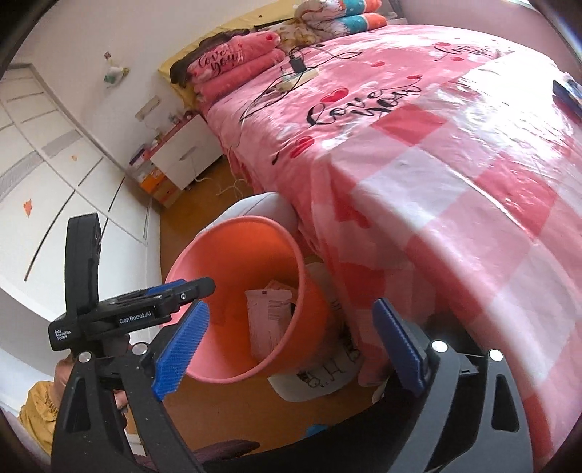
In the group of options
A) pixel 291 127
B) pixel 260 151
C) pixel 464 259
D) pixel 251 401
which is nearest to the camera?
pixel 464 259

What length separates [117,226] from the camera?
44.37 inches

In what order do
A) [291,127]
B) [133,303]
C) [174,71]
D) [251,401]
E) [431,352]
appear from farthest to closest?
[174,71] → [251,401] → [291,127] → [133,303] → [431,352]

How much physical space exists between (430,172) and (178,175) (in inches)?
70.96

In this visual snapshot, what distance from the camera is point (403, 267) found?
193 millimetres

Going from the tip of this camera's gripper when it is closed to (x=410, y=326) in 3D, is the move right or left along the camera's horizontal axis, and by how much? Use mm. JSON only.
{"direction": "right", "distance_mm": 49}

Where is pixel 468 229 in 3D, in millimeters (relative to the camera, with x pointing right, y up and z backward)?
(98, 7, -97)

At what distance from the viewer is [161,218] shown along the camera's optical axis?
1705 mm

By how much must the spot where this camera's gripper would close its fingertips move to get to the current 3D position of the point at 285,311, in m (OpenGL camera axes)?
(-0.013, -0.072, -0.202)

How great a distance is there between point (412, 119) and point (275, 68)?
1385 mm

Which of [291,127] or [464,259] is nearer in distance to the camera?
[464,259]

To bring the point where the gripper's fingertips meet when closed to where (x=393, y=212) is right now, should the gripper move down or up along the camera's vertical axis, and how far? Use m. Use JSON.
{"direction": "up", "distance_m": 0.053}

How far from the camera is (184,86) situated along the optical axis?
1.191 meters

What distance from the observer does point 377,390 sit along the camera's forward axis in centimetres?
48.4

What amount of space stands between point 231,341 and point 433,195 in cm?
35.6

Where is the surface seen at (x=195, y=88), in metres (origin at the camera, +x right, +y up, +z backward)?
(-0.690, 1.079, -1.207)

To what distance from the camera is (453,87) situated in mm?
154

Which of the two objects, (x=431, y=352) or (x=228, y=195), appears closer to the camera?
(x=431, y=352)

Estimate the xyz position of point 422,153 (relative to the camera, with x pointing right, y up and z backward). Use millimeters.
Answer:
(95, 64, -137)

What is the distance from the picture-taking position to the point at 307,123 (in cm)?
42.9

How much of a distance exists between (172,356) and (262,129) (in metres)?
0.573

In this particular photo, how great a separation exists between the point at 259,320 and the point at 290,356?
0.501 ft

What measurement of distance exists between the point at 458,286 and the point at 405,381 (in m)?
0.053

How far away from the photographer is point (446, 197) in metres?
0.112

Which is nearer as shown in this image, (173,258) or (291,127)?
(291,127)

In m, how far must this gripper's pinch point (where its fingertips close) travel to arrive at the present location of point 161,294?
0.106

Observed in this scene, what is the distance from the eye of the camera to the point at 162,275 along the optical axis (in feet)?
4.111
